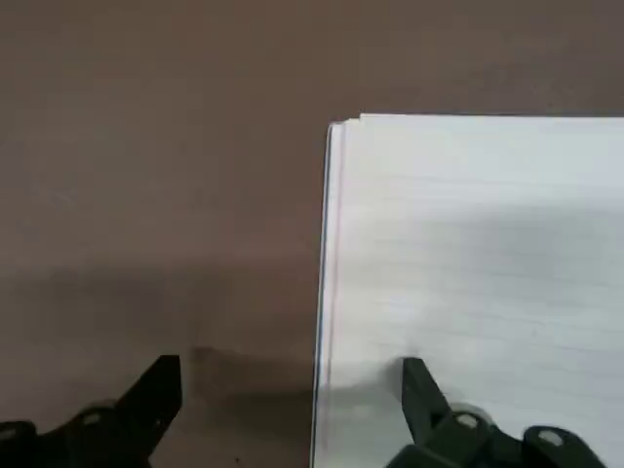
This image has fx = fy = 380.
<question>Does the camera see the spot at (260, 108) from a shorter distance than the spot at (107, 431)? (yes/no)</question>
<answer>no</answer>
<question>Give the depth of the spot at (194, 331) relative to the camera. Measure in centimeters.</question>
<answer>15.7 cm</answer>
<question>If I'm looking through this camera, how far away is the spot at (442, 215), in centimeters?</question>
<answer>14.1 cm</answer>
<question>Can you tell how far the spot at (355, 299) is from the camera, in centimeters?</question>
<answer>14.6 cm</answer>
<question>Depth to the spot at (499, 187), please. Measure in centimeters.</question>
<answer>13.8 cm</answer>
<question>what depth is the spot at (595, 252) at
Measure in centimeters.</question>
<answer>13.6 cm</answer>
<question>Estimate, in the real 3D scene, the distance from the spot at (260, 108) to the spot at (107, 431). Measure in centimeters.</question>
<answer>12.0 cm</answer>
